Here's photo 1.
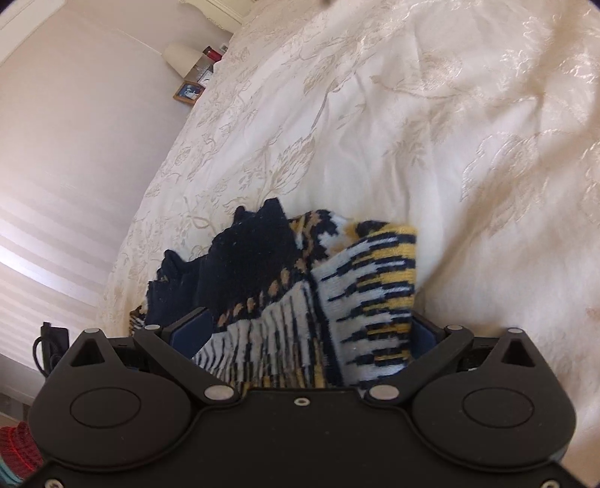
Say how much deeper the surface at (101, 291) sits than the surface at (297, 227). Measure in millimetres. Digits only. 988
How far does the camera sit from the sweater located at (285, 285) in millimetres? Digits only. 170
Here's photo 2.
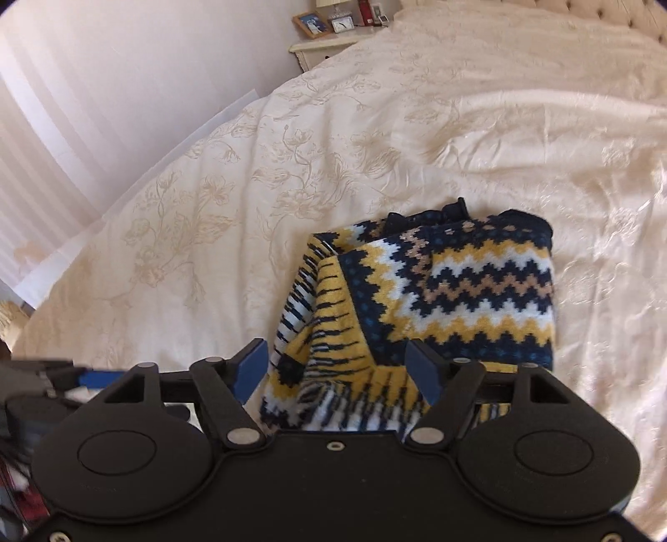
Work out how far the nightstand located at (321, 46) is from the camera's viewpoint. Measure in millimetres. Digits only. 1255
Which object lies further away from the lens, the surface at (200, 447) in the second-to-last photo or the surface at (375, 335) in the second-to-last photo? surface at (375, 335) in the second-to-last photo
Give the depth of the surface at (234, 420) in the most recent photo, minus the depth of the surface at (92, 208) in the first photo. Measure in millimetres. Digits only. -1112
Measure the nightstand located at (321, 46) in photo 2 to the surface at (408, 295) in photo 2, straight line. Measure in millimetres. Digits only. 1554
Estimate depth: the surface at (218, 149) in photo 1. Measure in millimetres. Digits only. 444
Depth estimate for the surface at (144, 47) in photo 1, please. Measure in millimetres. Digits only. 1342
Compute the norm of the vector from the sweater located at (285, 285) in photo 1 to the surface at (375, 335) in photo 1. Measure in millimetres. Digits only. 68
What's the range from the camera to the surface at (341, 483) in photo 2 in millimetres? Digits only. 45
